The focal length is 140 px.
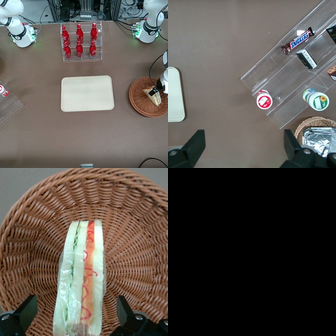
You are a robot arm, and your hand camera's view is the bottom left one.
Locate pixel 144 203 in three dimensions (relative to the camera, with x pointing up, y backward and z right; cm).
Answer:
(6.8, -19.0, 8.5)

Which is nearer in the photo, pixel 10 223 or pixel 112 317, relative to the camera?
pixel 10 223

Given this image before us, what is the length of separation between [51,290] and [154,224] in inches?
8.00

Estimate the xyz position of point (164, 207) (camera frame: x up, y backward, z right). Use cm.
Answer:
(5.8, -17.4, 10.5)

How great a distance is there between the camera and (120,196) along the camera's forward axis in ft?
0.643

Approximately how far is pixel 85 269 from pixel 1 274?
12.7 centimetres

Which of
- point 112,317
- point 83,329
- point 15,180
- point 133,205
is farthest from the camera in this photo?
point 112,317

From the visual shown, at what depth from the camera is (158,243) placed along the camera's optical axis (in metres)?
0.218

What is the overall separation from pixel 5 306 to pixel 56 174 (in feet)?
0.663

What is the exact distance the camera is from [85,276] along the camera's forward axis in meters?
0.152

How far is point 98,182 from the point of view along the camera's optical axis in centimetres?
18.1

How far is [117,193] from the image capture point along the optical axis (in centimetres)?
19.1

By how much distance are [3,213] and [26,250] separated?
77mm

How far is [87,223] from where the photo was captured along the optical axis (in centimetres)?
19.6

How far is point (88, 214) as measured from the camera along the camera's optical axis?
219 mm

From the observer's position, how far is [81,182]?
18.1 cm

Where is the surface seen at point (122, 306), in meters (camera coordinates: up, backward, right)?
(-0.049, -0.121, 0.035)

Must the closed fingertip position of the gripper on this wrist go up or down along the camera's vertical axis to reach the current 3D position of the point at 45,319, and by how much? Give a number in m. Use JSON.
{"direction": "down", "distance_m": 0.063}

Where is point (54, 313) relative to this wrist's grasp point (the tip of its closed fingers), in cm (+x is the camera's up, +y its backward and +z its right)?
(-0.7, 2.9, -2.2)

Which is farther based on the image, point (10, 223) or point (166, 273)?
point (166, 273)

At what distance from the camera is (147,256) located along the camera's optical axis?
0.226m

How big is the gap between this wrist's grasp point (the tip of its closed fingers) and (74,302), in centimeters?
2.8

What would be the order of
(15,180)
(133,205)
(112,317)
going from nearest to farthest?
(133,205), (15,180), (112,317)

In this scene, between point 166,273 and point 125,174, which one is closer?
point 125,174

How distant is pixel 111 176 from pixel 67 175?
0.055 m

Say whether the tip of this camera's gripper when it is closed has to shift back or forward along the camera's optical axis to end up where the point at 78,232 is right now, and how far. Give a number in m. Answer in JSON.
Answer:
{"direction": "forward", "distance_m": 0.025}

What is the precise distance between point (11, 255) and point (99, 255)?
133 millimetres
